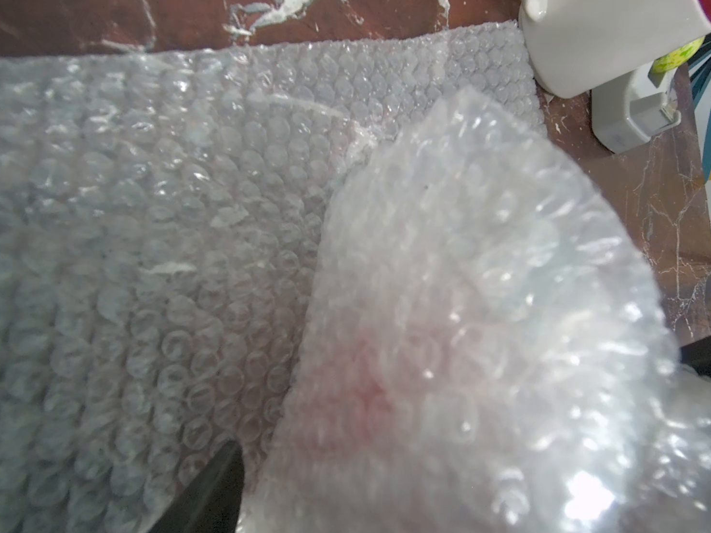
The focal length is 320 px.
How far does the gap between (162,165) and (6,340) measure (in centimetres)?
6.4

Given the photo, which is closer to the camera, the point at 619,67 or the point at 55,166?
the point at 55,166

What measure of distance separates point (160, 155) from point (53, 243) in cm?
4.0

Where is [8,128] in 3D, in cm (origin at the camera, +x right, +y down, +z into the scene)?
(-9.9, -3.7, 9.0)

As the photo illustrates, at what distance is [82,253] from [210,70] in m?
0.075

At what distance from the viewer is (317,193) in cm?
14.0

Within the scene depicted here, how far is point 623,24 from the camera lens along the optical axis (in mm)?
189

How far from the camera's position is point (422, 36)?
0.589ft

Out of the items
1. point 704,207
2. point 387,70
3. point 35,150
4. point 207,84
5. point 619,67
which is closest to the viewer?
point 35,150

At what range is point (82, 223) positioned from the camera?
0.321 feet

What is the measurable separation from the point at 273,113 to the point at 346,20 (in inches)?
2.46

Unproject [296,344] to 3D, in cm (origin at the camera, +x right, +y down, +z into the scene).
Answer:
(-2.4, 3.0, 13.0)

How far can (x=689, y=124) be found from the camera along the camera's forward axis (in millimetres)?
426

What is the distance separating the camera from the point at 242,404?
118 mm

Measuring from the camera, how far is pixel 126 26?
107 mm

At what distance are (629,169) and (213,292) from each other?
0.387 meters

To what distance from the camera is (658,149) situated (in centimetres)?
36.1

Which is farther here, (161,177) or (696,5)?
(696,5)

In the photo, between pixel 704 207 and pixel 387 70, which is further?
pixel 704 207

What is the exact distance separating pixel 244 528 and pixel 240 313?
0.070m

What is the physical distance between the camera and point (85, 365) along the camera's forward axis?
9.6 centimetres

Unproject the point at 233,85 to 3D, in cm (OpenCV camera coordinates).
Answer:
(-4.7, -6.6, 12.5)

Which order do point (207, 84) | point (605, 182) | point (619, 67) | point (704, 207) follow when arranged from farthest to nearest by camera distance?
1. point (704, 207)
2. point (605, 182)
3. point (619, 67)
4. point (207, 84)
